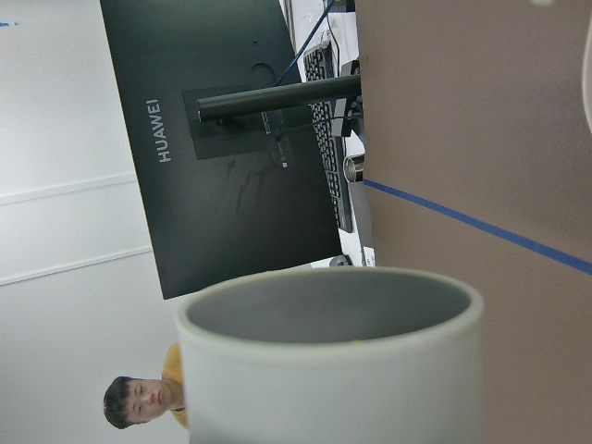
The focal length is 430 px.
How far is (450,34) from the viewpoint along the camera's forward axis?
0.432 m

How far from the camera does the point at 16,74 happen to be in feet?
6.643

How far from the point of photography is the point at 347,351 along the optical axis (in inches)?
3.67

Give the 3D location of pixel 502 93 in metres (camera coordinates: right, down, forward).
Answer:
(0.186, -0.114, 0.386)

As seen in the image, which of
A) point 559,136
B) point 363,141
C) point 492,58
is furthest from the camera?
point 363,141

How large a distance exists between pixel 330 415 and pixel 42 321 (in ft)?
8.780

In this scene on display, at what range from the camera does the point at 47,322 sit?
7.647ft

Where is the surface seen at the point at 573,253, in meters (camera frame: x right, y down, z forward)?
(0.228, 0.028, 0.352)

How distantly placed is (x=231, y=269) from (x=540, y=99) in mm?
502

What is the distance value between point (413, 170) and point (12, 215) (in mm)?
2283

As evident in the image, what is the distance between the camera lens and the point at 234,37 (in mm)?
764

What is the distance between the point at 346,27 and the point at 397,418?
867mm

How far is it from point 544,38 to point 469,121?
0.360 feet

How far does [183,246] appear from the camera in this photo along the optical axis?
686 millimetres

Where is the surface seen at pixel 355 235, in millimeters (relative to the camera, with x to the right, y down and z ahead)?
(143, 36, 1045)

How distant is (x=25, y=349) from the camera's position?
2313mm

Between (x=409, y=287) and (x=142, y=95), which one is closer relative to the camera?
(x=409, y=287)

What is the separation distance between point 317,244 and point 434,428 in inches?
25.66

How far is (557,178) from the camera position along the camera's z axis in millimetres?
350

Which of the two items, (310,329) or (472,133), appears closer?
(310,329)

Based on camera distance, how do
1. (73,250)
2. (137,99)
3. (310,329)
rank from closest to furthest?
(310,329) < (137,99) < (73,250)

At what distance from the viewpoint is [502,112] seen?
1.281 ft

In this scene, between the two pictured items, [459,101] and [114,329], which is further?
[114,329]
